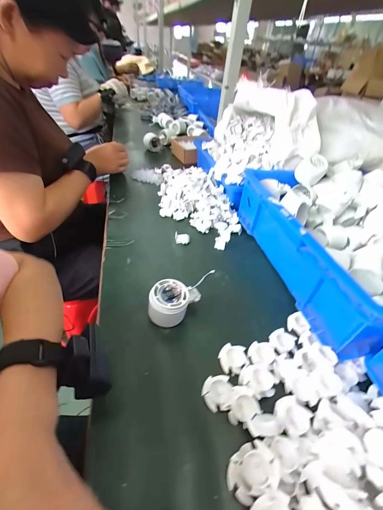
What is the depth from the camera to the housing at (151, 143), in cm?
94.3
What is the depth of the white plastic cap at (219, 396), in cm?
30.6
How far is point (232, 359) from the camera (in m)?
0.338
